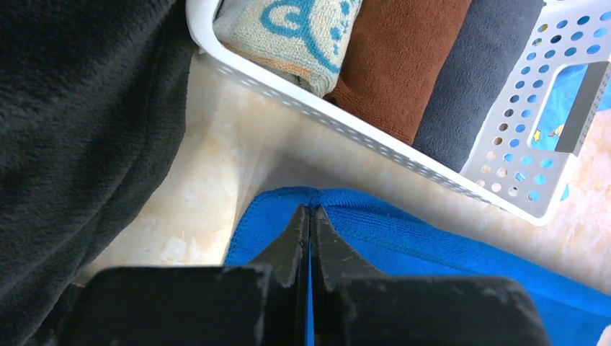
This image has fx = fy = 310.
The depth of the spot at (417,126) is 20 centimetres.
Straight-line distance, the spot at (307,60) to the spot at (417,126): 9 centimetres.
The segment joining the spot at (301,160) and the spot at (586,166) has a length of 42 centimetres.
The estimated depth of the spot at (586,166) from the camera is 42 centimetres.
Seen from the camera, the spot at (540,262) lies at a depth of 41 centimetres.
